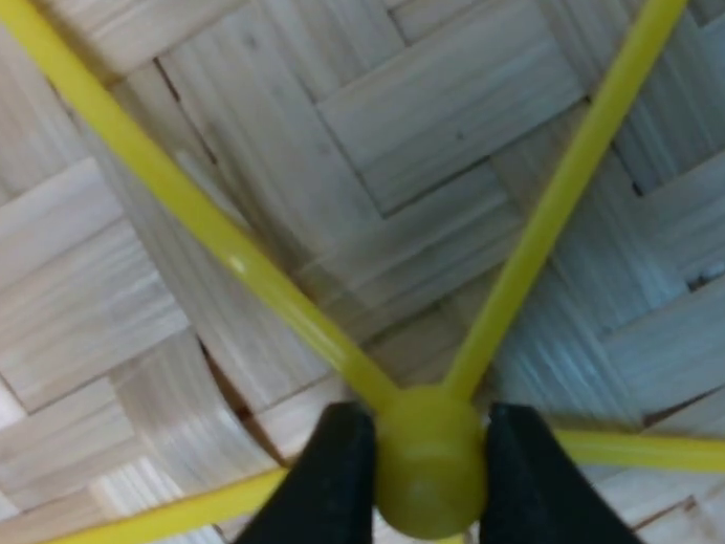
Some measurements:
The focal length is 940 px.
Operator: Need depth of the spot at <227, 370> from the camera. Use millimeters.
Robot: About 148 millimeters.
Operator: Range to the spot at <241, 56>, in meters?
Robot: About 0.134 meters.
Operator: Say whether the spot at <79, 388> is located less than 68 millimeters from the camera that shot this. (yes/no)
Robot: No.
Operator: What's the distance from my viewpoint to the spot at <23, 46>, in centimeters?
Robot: About 13.7 centimeters.
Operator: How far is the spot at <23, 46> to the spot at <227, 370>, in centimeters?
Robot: About 5.6 centimeters.
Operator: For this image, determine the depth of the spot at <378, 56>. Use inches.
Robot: About 5.2 inches.
